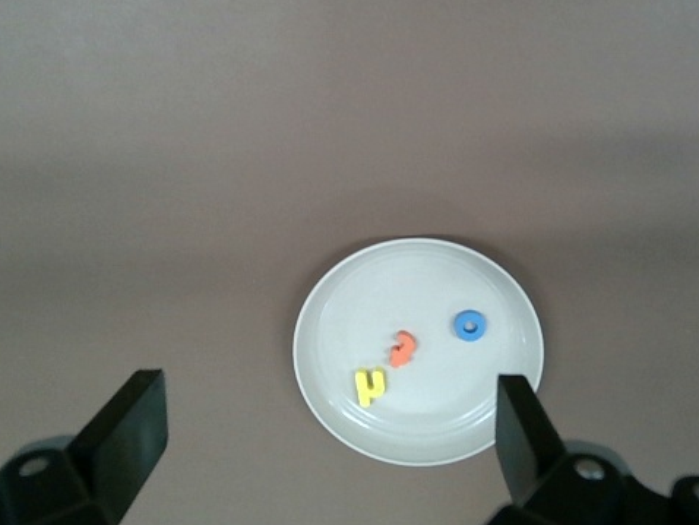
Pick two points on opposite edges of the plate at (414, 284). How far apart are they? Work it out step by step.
Physical size ≈ 19.5 cm
Opposite edges: (343, 440), (487, 259)
Apparent size = sqrt((487 - 343)^2 + (440 - 259)^2) = 231 px
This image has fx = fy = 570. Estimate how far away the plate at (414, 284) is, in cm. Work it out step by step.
Depth = focal length * physical size / apparent size = 570 * 19.5 / 231 = 48.1 cm
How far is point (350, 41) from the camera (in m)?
0.425
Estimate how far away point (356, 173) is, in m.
0.445
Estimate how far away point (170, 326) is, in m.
0.483
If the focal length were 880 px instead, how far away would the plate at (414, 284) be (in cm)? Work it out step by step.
Depth = focal length * physical size / apparent size = 880 * 19.5 / 231 = 74.3 cm
